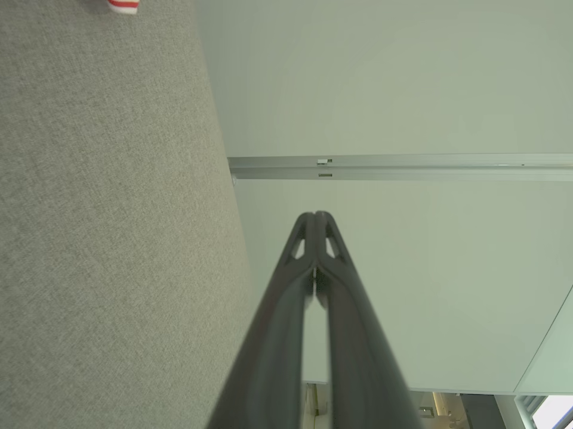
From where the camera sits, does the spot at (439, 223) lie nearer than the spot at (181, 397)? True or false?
False.

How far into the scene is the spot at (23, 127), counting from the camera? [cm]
14.6 centimetres.

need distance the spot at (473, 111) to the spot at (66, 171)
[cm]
66.4 centimetres.

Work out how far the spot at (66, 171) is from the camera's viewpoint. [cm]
17.1 centimetres.

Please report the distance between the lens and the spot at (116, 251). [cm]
20.9 centimetres.

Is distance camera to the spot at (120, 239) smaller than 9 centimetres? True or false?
False.

